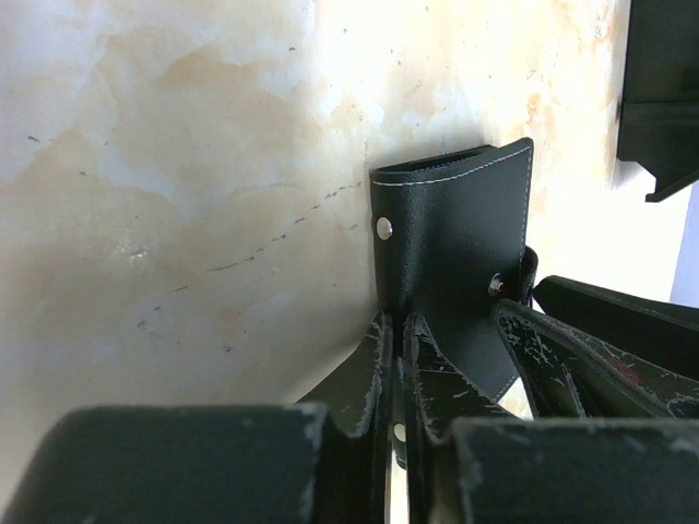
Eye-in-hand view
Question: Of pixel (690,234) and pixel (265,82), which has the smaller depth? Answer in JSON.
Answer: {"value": "pixel (265,82)"}

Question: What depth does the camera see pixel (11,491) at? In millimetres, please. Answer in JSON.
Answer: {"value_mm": 88}

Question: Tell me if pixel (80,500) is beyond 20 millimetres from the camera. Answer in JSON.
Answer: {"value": true}

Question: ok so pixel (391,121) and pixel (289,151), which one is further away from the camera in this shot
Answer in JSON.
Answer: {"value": "pixel (391,121)"}

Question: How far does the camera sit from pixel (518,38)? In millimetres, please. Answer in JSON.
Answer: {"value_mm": 184}

